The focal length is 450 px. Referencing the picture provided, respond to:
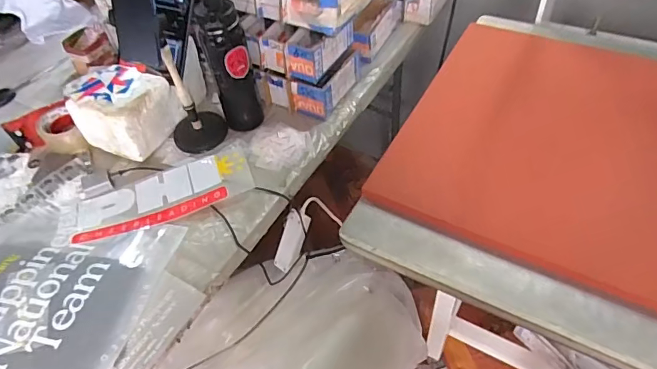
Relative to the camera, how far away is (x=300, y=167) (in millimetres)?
880

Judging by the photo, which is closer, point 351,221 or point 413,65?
point 351,221

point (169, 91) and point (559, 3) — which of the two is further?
point (559, 3)

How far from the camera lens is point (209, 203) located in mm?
841

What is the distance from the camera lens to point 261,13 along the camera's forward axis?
3.014ft

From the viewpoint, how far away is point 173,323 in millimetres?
695

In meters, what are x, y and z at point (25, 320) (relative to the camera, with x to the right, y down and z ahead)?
(-0.453, 0.203, 0.679)

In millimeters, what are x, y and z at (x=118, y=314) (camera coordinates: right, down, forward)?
(-317, 196, 687)

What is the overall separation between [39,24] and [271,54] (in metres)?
0.98

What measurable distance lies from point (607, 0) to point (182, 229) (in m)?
1.02

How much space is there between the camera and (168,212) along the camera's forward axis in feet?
2.75

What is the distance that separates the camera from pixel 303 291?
3.779 feet

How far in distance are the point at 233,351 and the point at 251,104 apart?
57.6 cm

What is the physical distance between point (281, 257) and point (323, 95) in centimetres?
34.2

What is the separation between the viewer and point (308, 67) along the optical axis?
896 millimetres

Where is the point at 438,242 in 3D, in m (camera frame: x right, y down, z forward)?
(0.147, 0.078, 0.605)

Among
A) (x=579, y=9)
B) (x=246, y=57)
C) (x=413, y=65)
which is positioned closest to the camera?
(x=246, y=57)

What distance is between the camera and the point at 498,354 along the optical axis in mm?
1199

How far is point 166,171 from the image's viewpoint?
0.90 meters

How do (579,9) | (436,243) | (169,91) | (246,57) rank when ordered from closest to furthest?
(436,243) → (246,57) → (169,91) → (579,9)

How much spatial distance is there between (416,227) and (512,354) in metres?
0.77

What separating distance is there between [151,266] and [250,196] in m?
0.21
